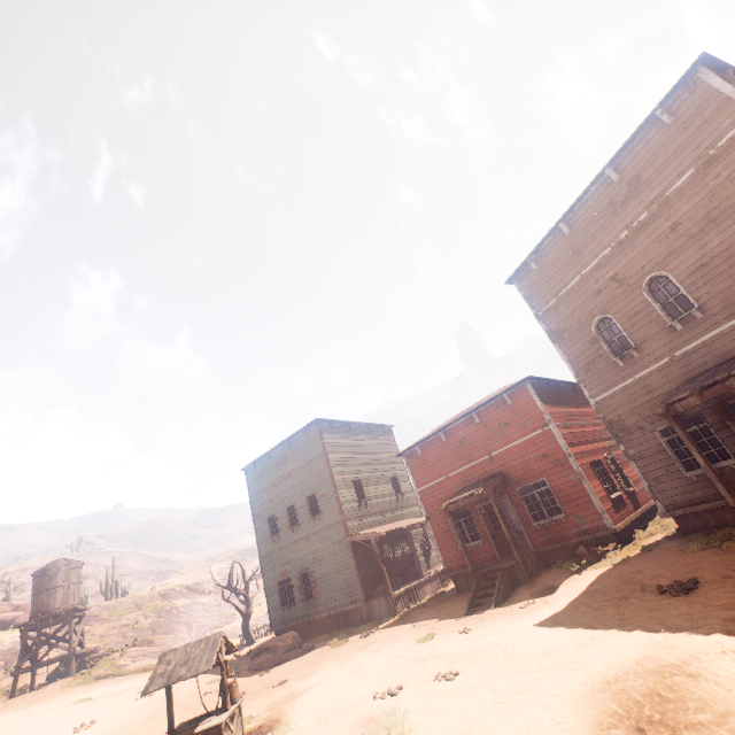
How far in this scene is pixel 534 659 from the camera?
7289mm

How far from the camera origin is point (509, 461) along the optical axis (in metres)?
15.9

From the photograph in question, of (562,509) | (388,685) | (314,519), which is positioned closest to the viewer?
(388,685)

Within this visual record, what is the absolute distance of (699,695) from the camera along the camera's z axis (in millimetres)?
4555

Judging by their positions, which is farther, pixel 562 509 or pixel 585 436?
pixel 585 436

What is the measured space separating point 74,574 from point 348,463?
19.5 meters

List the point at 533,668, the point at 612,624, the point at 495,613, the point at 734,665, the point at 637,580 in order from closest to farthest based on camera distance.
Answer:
the point at 734,665 < the point at 533,668 < the point at 612,624 < the point at 637,580 < the point at 495,613

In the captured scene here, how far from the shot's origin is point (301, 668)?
14.2m

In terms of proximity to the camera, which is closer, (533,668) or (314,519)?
(533,668)

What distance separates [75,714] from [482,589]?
54.5 feet

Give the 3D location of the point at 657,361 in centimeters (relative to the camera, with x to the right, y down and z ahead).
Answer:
(905, -20, 1147)

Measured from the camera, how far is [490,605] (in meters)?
12.4

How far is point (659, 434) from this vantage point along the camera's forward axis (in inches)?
458

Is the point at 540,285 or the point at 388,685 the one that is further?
the point at 540,285

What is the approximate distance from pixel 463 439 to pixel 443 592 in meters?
8.31

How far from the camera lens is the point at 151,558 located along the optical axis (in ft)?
226

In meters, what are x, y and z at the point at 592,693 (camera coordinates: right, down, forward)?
(3.35, 4.86, 5.49)

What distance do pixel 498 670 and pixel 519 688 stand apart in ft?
3.85

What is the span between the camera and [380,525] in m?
22.4

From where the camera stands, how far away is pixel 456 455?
17.8 meters

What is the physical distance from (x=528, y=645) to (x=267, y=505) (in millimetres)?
19739

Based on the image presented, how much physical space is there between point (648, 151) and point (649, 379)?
697 centimetres

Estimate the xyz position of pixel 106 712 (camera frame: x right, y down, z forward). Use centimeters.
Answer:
(-1001, 1322, 1408)
